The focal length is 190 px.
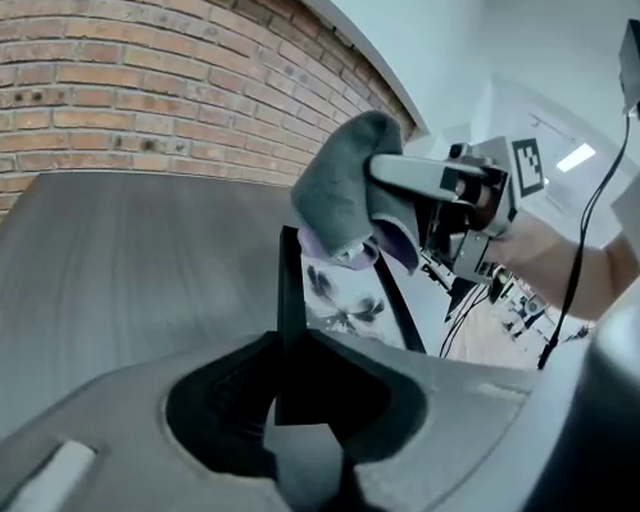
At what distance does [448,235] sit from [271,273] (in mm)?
316

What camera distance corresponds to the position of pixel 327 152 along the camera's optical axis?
160 mm

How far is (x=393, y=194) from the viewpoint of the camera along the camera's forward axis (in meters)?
0.16

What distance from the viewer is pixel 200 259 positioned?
1.065 ft

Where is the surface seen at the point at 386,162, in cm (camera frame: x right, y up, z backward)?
(5.7, 7.7, -14.8)

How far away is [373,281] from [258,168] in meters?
0.72

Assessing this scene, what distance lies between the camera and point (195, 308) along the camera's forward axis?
0.25 metres

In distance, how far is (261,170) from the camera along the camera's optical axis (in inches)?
28.35

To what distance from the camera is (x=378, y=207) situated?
0.507 ft

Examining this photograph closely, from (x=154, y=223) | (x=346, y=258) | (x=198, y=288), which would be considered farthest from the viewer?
(x=154, y=223)

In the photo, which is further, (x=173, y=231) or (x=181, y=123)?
(x=181, y=123)

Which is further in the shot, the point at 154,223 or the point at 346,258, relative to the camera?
the point at 154,223

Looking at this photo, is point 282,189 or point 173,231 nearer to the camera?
point 173,231

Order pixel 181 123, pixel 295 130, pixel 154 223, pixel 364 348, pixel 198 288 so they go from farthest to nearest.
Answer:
pixel 295 130 > pixel 181 123 > pixel 154 223 > pixel 198 288 > pixel 364 348

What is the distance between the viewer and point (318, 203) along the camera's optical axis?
158 mm

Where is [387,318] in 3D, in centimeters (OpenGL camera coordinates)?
(5.7, -5.3, -15.8)

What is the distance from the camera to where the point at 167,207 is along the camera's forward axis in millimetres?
379

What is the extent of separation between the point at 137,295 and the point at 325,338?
0.29m

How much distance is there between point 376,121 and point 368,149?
0.092 feet

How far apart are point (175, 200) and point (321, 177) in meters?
0.46

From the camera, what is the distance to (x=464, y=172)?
14.1 cm

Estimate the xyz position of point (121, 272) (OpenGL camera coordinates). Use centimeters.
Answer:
(-31.0, -3.4, -21.6)

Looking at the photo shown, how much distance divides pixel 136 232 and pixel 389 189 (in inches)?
17.18
